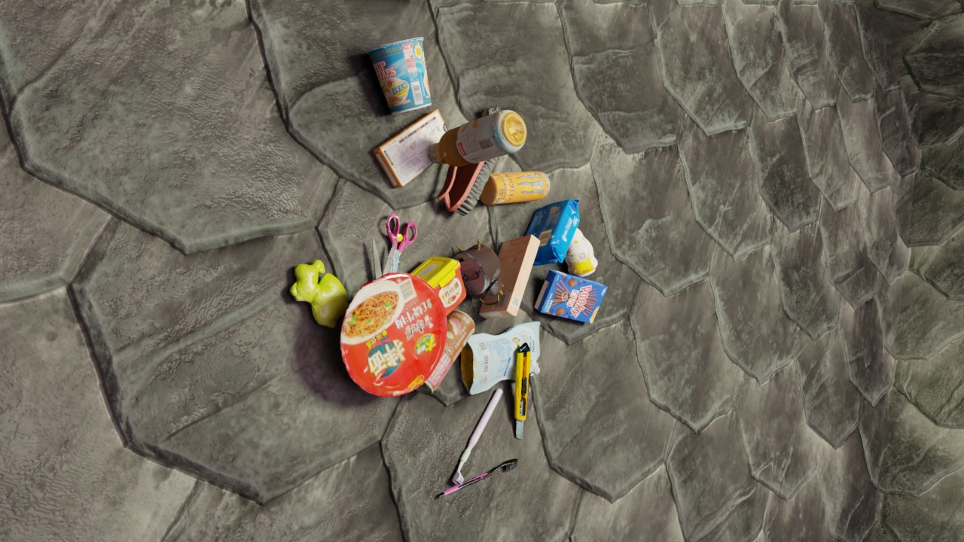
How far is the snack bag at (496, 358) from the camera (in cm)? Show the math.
Edge pixels: (461, 367), (540, 349)
Actual size ≈ 15.1 cm
Size in the image = sqrt((540 - 461)^2 + (367 - 349)^2) = 81 px
Focal length ≈ 690 px
Distance = focal length * actual size / size in the image = 690 * 15.1 / 81 = 128.6 cm
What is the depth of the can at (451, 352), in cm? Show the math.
Edge pixels: (461, 310), (431, 392)
Actual size ≈ 14.7 cm
Size in the image = sqrt((461 - 431)^2 + (392 - 310)^2) = 87 px
Distance = focal length * actual size / size in the image = 690 * 14.7 / 87 = 116.6 cm
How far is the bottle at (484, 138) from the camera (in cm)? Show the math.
Edge pixels: (431, 158), (526, 125)
Actual size ≈ 16.5 cm
Size in the image = sqrt((526 - 431)^2 + (158 - 125)^2) = 101 px
Distance = focal length * actual size / size in the image = 690 * 16.5 / 101 = 112.7 cm
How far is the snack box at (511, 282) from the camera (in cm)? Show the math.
Edge pixels: (522, 236), (495, 318)
Actual size ≈ 15.8 cm
Size in the image = sqrt((522 - 495)^2 + (318 - 236)^2) = 86 px
Distance = focal length * actual size / size in the image = 690 * 15.8 / 86 = 126.8 cm
